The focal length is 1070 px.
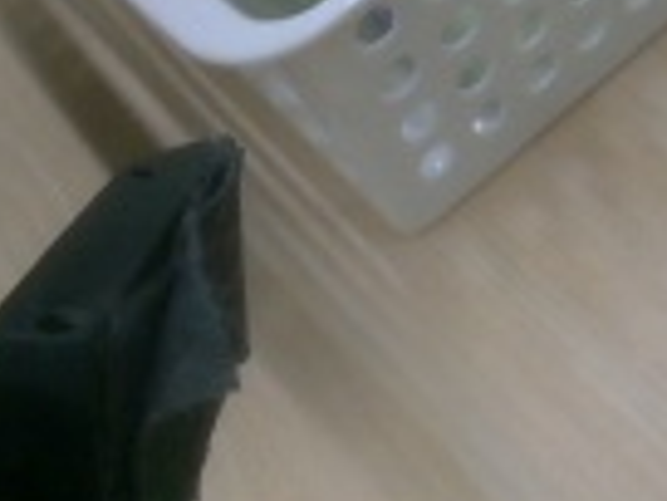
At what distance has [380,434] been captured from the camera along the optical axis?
225 millimetres

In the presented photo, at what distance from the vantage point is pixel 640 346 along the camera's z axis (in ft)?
0.697

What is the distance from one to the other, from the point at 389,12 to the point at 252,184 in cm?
9.2

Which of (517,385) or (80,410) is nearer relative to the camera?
(80,410)

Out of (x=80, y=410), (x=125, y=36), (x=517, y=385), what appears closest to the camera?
(x=80, y=410)

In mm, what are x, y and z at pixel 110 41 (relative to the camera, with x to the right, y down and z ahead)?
(-63, -60, 308)

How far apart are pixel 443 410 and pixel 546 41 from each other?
0.258 feet

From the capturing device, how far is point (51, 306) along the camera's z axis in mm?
73

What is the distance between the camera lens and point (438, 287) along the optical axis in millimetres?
235

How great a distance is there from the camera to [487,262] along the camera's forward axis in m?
0.234

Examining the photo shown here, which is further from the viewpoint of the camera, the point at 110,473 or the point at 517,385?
the point at 517,385

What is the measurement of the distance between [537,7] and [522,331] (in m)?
0.067

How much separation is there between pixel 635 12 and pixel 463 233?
63 millimetres

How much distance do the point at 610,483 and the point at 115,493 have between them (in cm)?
14.9

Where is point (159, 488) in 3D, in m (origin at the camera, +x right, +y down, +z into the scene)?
(-0.012, 0.016, 0.077)

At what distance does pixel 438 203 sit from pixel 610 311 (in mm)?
44

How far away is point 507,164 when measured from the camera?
0.797 feet

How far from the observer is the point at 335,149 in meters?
0.211

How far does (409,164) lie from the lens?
0.715ft

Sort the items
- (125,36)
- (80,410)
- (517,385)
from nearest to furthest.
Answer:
(80,410) → (517,385) → (125,36)

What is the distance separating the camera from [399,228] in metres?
0.238

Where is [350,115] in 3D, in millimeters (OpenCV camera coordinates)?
(3, -25, 196)
